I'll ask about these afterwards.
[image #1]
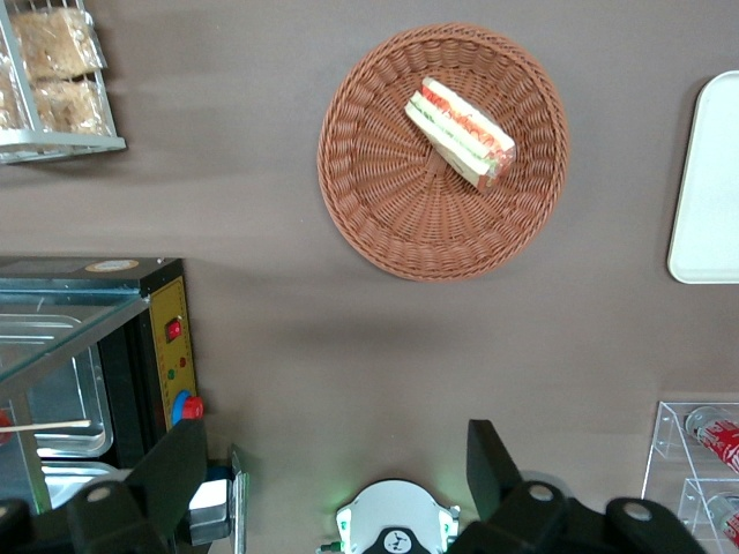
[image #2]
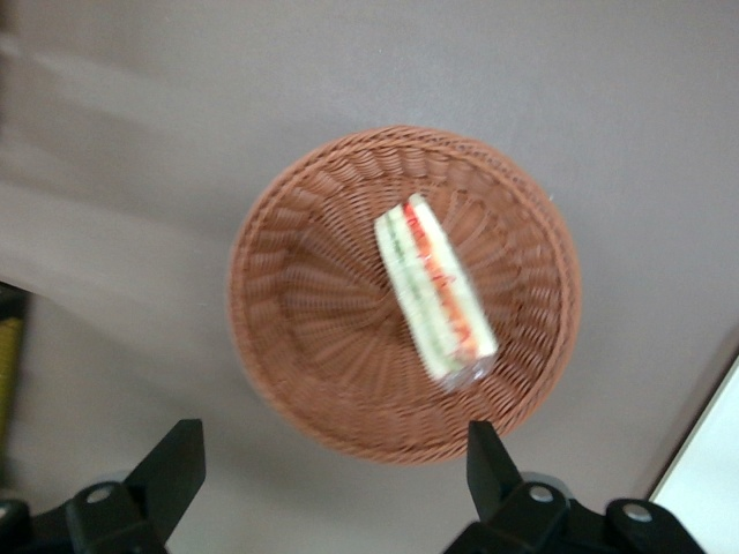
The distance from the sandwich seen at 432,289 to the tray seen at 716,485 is three hundred eighty-six millimetres.
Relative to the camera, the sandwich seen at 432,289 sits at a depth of three hundred twenty-five millimetres.
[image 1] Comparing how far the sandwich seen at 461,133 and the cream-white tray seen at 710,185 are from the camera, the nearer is the sandwich.
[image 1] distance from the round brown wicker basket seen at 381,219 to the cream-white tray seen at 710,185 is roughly four hundred thirty-one millimetres
